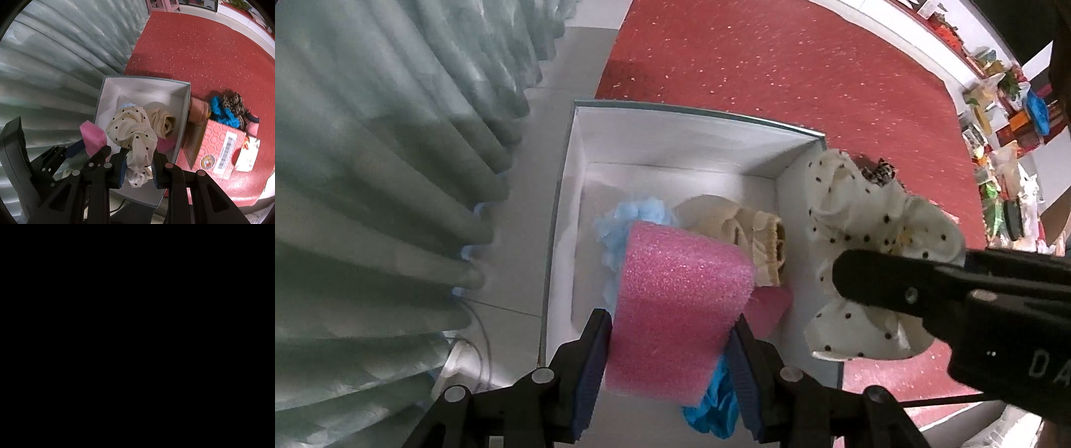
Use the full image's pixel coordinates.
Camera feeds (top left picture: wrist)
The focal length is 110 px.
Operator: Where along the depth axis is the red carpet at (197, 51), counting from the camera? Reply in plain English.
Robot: Close to 26 centimetres.
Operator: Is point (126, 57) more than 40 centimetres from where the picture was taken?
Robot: yes
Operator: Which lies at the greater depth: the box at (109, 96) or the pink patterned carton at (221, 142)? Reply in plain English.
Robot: It would be the box.
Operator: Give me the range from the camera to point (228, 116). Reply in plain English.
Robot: Approximately 18 centimetres.
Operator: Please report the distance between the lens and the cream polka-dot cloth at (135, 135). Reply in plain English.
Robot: The depth is 10 centimetres.
